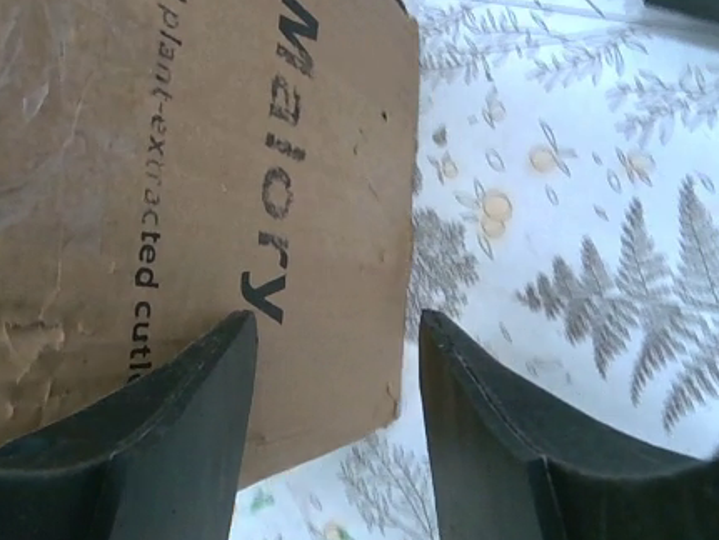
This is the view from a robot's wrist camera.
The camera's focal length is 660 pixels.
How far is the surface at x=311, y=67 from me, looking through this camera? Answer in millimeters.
The camera is 179 millimeters from the surface at x=311, y=67.
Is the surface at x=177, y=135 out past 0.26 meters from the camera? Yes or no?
No
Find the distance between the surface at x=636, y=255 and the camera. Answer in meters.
Close to 0.228 meters.
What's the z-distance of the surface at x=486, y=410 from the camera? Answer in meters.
Approximately 0.091 meters.
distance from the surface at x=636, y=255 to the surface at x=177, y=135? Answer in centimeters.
Approximately 16.6 centimeters.
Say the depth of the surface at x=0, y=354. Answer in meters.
0.094 meters, roughly.
